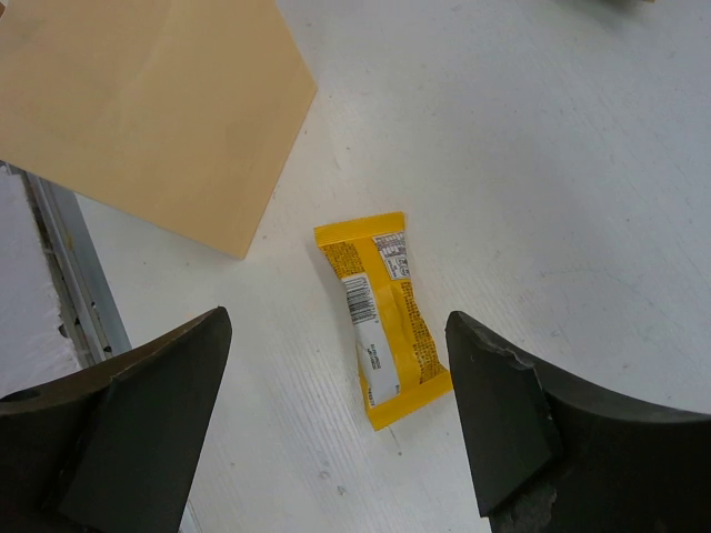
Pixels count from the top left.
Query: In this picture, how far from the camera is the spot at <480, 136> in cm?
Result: approx. 31.8 cm
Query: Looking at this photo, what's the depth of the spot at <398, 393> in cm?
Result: approx. 27.7 cm
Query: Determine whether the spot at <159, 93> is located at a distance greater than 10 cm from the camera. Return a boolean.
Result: true
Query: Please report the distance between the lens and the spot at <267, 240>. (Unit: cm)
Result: approx. 33.4 cm
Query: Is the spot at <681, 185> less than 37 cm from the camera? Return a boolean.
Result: true
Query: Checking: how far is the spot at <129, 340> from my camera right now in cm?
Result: approx. 34.1 cm
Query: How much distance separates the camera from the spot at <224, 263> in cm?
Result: approx. 33.7 cm
